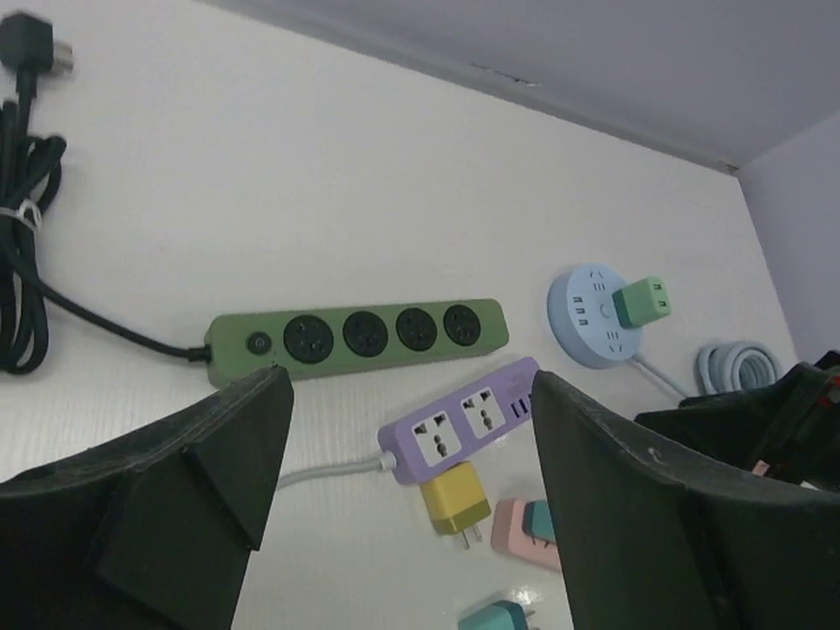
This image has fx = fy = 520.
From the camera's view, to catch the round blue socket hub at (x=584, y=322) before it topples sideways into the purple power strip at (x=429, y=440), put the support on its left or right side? left
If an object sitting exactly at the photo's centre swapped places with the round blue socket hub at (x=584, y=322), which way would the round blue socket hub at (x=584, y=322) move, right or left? left
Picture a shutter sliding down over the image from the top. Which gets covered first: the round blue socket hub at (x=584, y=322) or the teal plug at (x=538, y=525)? the round blue socket hub
